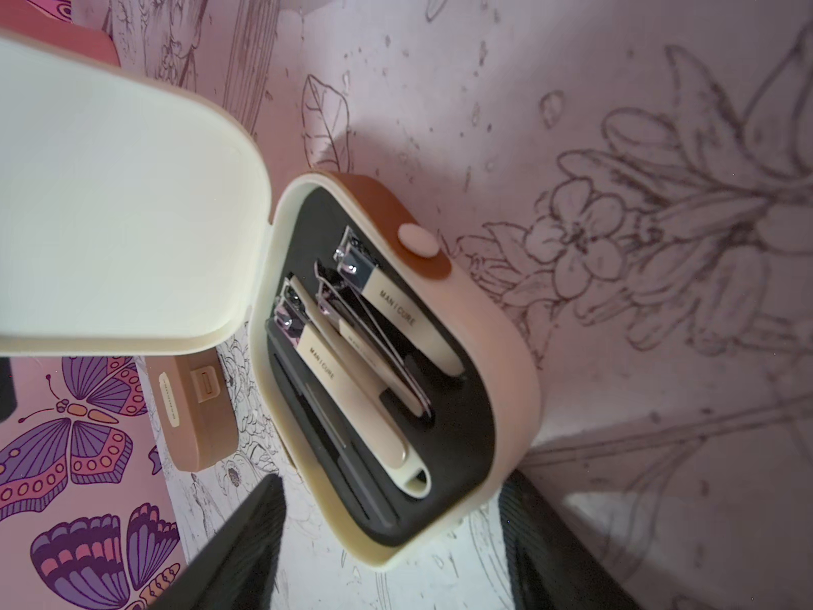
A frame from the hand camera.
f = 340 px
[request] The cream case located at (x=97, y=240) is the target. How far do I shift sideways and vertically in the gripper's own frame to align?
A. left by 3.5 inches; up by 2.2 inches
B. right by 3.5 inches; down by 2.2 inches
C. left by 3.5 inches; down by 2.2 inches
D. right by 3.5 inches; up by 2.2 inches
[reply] A. left by 3.5 inches; up by 2.2 inches
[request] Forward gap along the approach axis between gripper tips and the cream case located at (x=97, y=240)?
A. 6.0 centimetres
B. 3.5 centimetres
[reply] B. 3.5 centimetres
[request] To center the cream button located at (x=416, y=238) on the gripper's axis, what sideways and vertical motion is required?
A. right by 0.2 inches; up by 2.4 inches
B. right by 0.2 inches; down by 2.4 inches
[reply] A. right by 0.2 inches; up by 2.4 inches
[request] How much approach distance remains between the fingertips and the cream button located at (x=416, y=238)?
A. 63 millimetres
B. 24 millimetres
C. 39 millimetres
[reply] B. 24 millimetres
